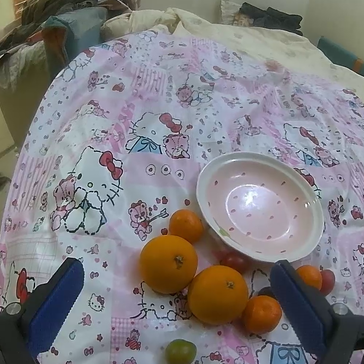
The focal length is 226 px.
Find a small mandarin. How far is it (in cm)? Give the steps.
Position in the image: (186, 226)
Edge pixels: (170, 217), (203, 232)
Apparent span = sqrt((203 - 170)**2 + (232 - 217)**2) = 36 px
True span ~ 4.3 cm
Distance = focal length * true span / apparent span = 226 * 4.3 / 36 = 27.0 cm
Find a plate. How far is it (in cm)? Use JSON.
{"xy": [314, 218], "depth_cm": 29.4}
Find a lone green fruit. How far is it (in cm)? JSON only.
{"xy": [180, 353], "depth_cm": 16.9}
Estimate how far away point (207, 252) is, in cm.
27.1
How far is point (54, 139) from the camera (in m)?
0.358
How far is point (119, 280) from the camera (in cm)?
22.4
